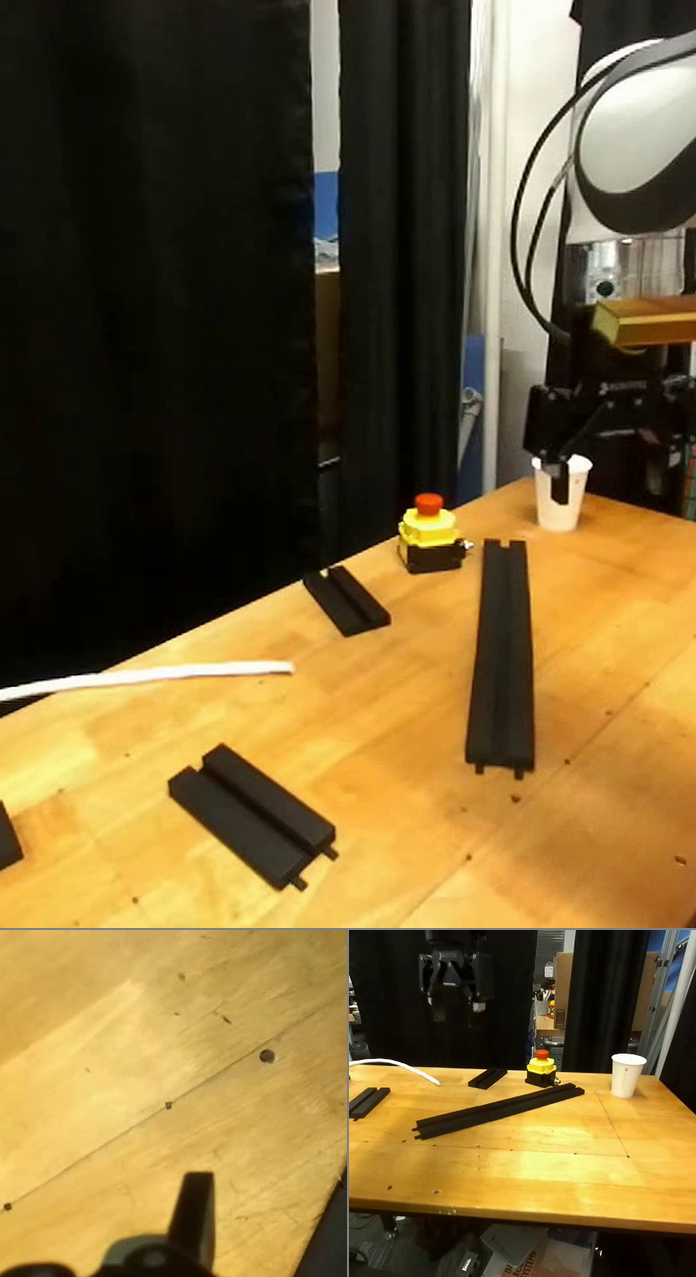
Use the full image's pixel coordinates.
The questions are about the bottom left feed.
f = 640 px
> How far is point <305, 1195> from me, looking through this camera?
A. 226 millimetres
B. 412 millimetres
B. 412 millimetres
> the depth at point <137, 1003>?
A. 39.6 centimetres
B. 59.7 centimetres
A. 39.6 centimetres
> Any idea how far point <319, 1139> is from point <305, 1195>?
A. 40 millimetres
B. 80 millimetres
A. 40 millimetres
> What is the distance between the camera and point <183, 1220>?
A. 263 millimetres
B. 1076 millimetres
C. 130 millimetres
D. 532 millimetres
C. 130 millimetres
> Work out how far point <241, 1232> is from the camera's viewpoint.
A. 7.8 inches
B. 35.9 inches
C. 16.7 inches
C. 16.7 inches
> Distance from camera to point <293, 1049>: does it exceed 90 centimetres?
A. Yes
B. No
B. No
